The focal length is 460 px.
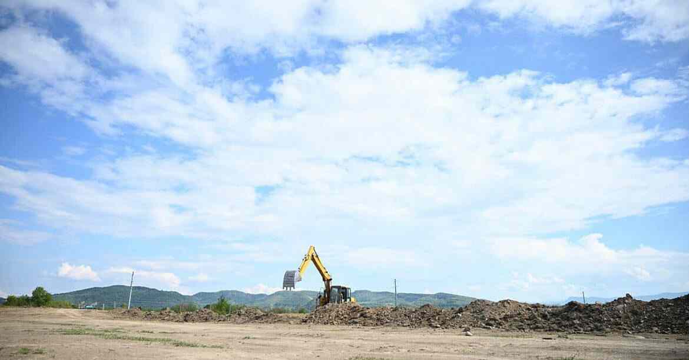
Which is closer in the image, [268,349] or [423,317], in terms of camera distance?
[268,349]

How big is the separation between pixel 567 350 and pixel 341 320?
2347 cm

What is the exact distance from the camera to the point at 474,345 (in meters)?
19.6

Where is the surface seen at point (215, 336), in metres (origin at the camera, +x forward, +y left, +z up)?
(24.22, 6.79, -8.28)

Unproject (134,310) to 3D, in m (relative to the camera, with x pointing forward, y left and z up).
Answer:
(50.69, 23.19, -14.47)

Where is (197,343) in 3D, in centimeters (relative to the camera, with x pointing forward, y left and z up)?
(1923, 616, -687)

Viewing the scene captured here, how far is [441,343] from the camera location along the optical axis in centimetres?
2022

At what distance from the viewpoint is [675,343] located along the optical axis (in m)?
19.4

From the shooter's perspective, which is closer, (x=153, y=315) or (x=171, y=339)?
(x=171, y=339)

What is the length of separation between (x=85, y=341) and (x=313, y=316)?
944 inches

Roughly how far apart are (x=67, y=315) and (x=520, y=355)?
46.5m

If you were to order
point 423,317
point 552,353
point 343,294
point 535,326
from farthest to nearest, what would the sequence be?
point 343,294, point 423,317, point 535,326, point 552,353

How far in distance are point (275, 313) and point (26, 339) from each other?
3150 centimetres

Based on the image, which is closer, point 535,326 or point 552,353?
point 552,353

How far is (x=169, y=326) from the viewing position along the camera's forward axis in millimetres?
34000

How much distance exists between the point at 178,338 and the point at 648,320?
2527 cm

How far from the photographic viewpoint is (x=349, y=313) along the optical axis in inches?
1556

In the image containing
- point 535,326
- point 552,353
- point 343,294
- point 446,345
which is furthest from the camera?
point 343,294

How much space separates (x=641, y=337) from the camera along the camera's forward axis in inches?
884

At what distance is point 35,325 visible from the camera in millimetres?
30078

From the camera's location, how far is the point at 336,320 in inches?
1503

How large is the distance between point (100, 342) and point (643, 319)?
27.7 metres

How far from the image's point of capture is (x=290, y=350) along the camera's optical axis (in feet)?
57.7
